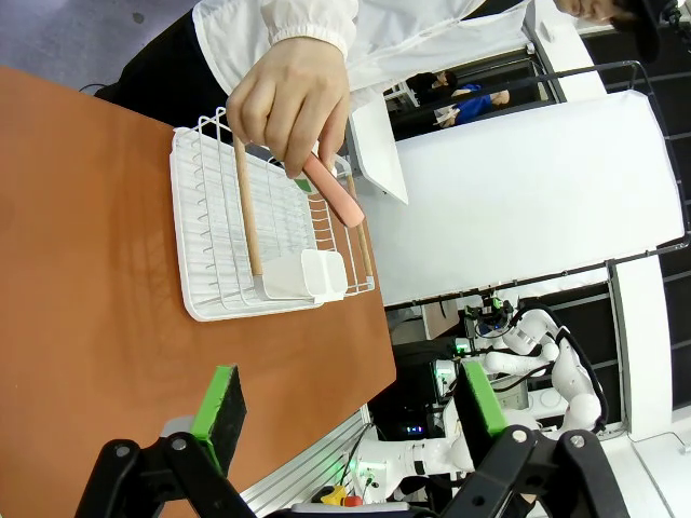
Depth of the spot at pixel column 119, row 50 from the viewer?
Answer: I'd estimate 130.3 cm.
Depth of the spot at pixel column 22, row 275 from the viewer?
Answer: I'd estimate 31.3 cm.
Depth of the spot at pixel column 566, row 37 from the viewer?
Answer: I'd estimate 439.6 cm.
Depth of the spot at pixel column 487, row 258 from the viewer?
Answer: I'd estimate 174.0 cm.
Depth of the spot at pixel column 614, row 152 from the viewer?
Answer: I'd estimate 154.2 cm.
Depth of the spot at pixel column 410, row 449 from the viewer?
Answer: I'd estimate 101.4 cm.
